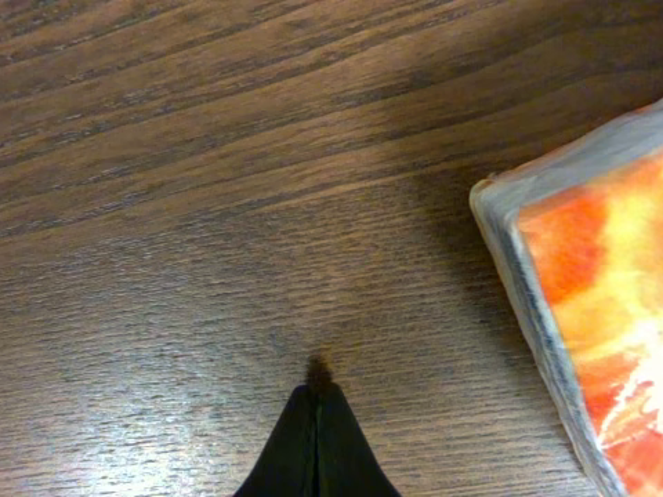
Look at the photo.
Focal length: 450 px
Q: distance camera point column 183, row 326
a. 167mm
b. 97mm
A: b
Q: How far off is point column 271, row 145 from whoever took this picture?
a. 85mm
b. 166mm
A: a
Q: How far is point column 183, row 326 away from point column 535, row 141?
a. 312mm
b. 620mm
c. 157mm
d. 79mm
A: d
Q: Give the 3D distance separating point column 185, row 278 and point column 589, row 25.
a. 190mm
b. 415mm
c. 906mm
d. 87mm
A: d
Q: Looking at this photo, what's the depth of point column 589, row 25?
a. 74mm
b. 133mm
A: a
Q: What's the range from the camera to point column 390, row 37?
a. 9mm
b. 37mm
c. 78mm
d. 18mm
A: c
Q: How far from the camera would you say point column 535, row 141 is?
a. 145mm
b. 80mm
c. 264mm
A: b
